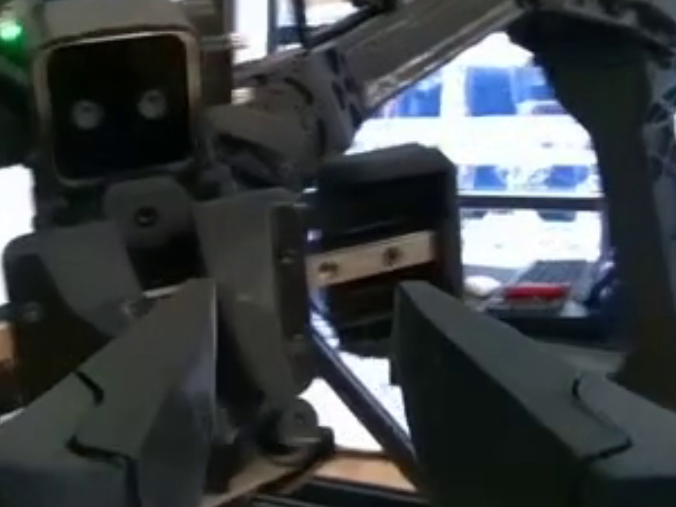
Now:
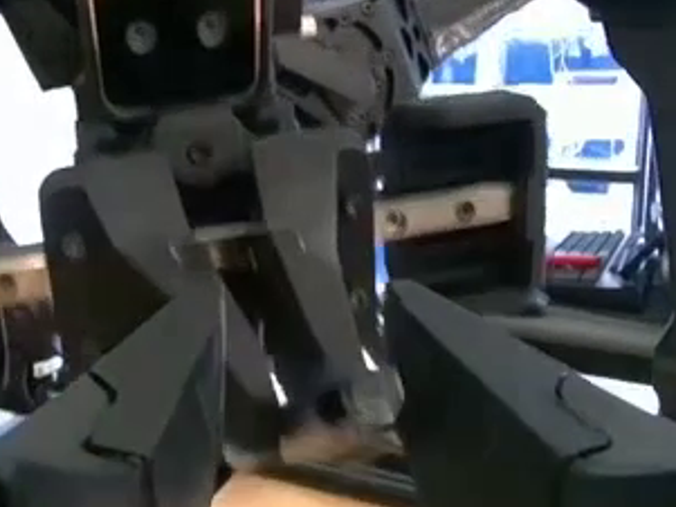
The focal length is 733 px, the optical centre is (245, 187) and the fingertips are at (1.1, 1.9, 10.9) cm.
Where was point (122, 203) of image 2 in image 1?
[76, 267]
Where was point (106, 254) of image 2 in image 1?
[63, 316]
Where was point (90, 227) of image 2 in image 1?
[47, 292]
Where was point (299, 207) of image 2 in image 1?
[239, 262]
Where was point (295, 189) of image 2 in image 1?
[234, 246]
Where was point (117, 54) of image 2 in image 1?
[65, 131]
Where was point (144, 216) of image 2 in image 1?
[97, 278]
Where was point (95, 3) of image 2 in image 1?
[45, 84]
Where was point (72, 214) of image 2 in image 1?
[30, 280]
